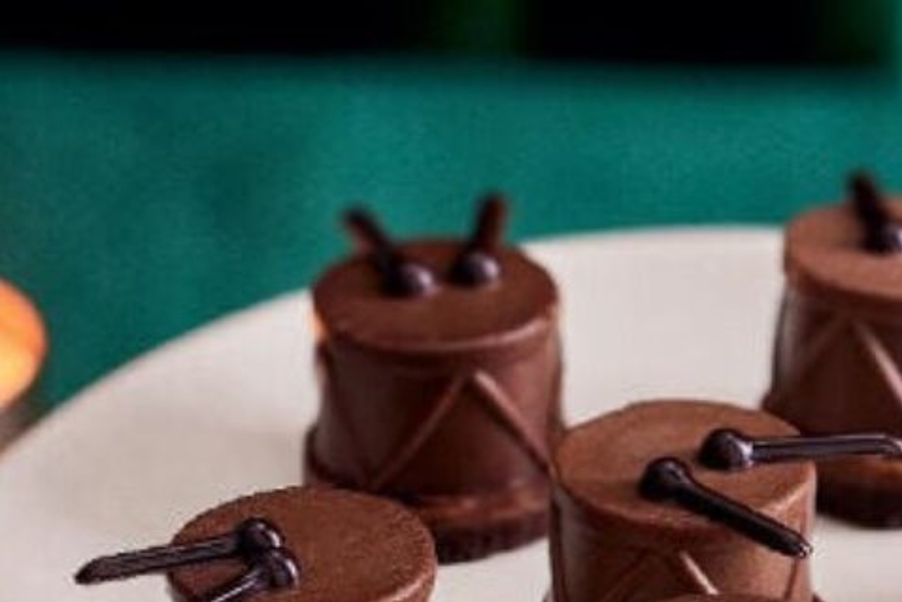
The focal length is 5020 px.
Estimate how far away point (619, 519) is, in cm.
72.8
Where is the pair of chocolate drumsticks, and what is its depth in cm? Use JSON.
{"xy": [417, 272], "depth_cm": 78.4}
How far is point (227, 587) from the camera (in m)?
0.69
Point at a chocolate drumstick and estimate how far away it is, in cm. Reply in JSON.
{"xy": [791, 448], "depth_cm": 73.8}
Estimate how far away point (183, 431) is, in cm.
82.6
